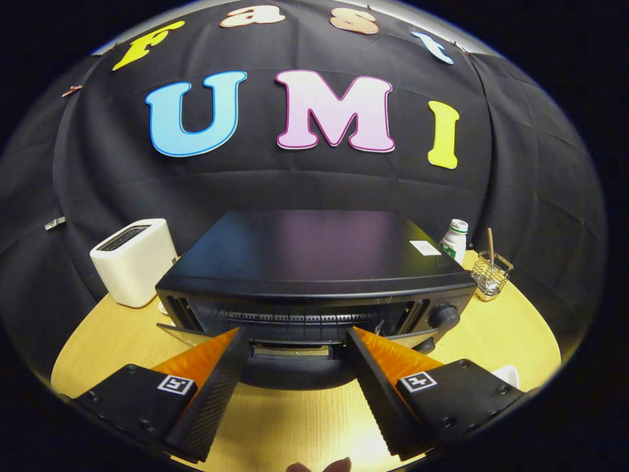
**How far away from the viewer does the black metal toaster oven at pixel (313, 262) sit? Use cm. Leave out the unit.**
20.8

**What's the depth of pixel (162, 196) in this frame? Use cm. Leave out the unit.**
55.4

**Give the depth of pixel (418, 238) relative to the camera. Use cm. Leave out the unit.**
26.8

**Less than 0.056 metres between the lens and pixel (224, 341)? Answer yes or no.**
no

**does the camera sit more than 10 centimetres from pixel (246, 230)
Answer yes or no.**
yes

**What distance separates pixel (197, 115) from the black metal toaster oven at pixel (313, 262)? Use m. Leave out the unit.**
0.609

